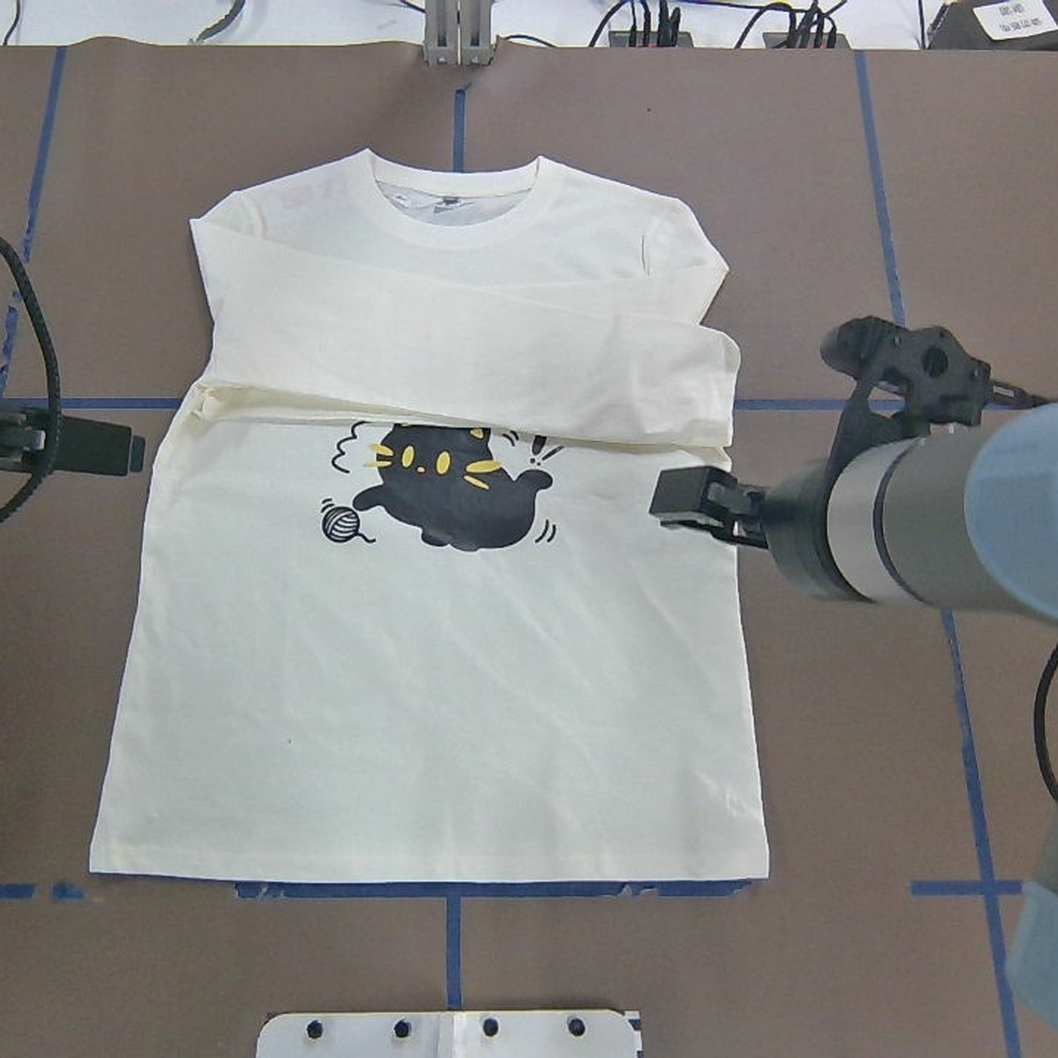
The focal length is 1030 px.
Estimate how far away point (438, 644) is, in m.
0.820
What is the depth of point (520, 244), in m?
0.955
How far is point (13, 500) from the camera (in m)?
0.861
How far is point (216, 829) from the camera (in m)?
0.768
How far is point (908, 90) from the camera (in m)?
1.024
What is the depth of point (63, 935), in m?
0.740
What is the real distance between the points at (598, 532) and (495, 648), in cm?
13.0
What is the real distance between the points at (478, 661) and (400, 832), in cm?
14.2
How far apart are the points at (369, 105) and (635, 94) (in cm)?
26.5
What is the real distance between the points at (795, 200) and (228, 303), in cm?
53.9
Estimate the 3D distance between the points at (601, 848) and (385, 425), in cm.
39.1
